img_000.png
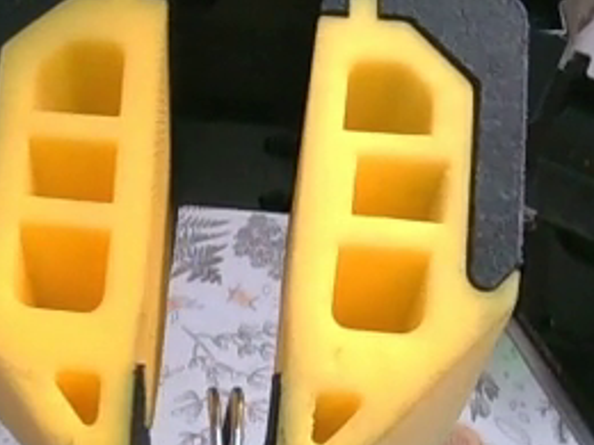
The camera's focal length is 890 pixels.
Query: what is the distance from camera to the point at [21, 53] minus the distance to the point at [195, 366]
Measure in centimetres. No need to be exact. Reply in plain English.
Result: -37 cm, approximately.
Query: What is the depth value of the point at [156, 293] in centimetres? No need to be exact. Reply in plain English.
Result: About 11 cm.
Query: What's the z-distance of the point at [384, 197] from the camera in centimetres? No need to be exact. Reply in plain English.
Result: Approximately 11 cm.
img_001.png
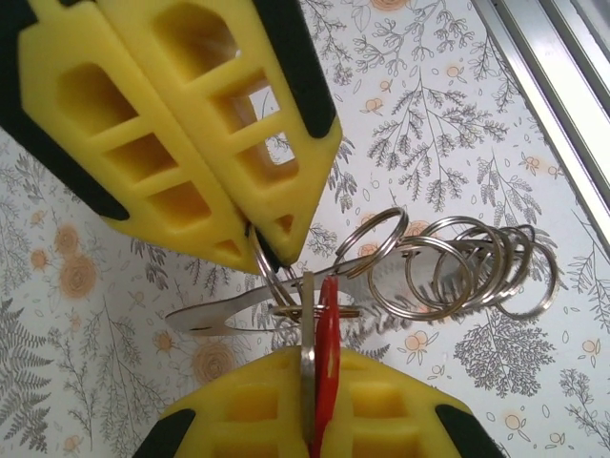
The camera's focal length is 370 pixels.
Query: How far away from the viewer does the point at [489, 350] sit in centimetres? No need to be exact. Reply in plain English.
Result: The camera is 26 cm from the point at [489, 350].
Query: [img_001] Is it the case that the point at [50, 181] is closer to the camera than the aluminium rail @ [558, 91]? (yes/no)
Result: no
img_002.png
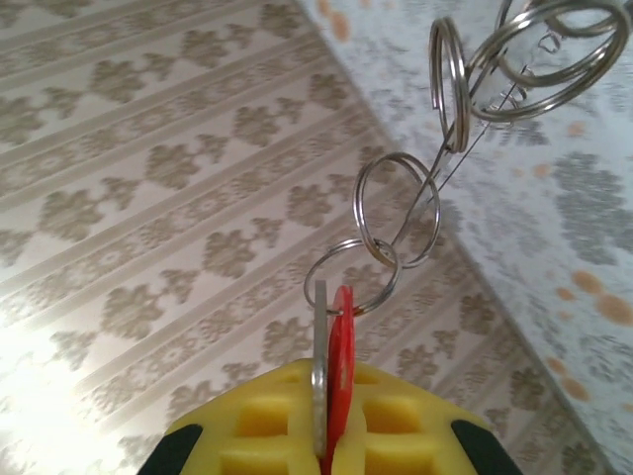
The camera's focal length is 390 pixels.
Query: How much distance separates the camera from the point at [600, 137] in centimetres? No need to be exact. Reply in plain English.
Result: Roughly 35 cm from the viewpoint.
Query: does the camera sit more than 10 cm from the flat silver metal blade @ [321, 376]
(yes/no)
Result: no
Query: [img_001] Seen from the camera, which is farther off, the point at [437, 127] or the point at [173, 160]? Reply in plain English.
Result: The point at [437, 127], by depth.
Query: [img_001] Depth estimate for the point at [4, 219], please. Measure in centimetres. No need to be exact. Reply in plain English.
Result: Maybe 41 cm.
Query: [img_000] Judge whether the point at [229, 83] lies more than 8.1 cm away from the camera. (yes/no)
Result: yes
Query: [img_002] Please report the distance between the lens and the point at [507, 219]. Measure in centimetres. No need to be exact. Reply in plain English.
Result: Its depth is about 48 cm.
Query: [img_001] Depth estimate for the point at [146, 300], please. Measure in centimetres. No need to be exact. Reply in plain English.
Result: Somewhere near 34 cm.
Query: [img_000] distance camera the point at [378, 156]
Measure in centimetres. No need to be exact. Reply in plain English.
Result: Somewhere near 11 cm.
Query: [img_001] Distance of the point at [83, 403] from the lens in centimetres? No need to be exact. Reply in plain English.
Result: Maybe 34 cm.
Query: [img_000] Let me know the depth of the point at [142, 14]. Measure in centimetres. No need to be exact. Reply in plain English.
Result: Depth: 11 cm.
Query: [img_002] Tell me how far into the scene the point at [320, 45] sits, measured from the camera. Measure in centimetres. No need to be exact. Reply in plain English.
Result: Depth: 63 cm.
